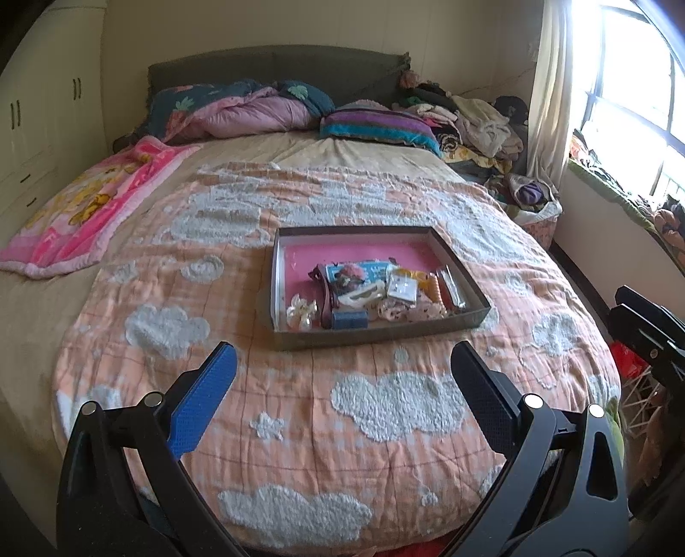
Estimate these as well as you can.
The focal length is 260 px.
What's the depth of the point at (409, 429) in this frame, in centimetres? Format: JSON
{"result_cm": 24.7}
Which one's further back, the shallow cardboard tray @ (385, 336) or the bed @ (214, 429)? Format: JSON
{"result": "shallow cardboard tray"}
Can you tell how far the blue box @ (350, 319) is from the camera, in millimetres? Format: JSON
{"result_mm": 311}
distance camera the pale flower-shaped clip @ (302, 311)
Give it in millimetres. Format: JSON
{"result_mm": 320}
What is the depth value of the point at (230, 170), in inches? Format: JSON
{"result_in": 29.4}
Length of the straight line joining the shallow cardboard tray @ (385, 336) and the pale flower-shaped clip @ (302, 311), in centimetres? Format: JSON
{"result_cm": 10.8}
